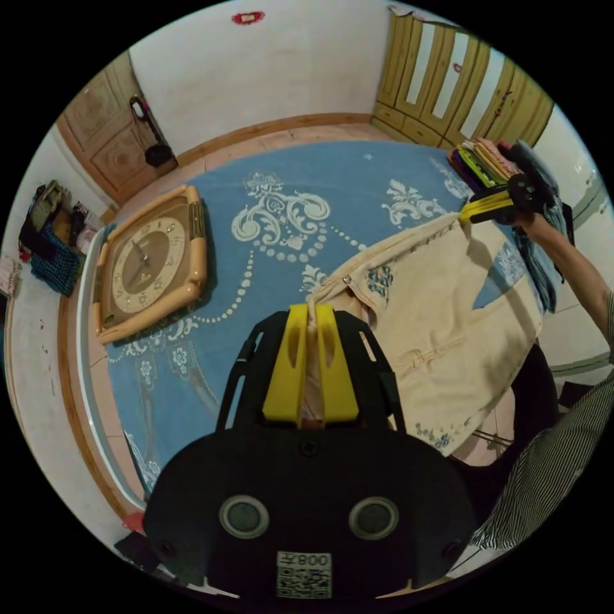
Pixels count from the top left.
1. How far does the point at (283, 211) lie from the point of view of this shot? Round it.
17 inches
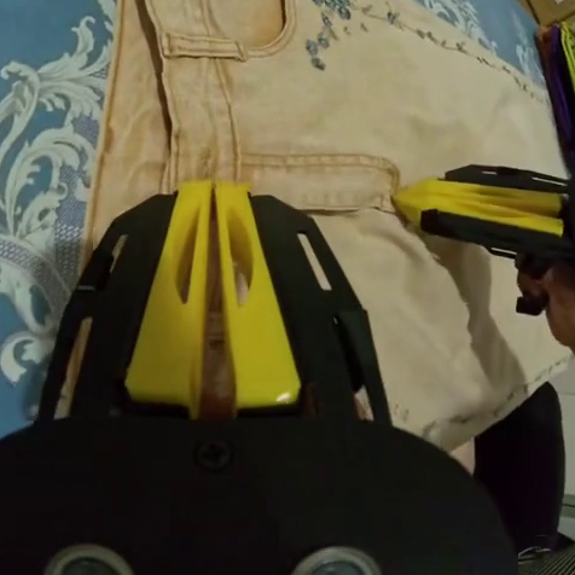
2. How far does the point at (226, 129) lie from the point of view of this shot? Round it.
8 inches
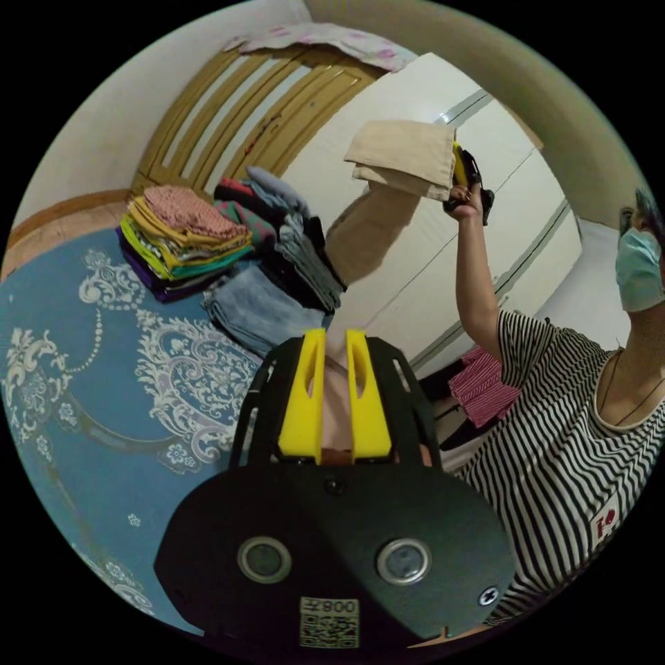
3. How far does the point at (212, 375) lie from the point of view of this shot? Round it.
24 inches
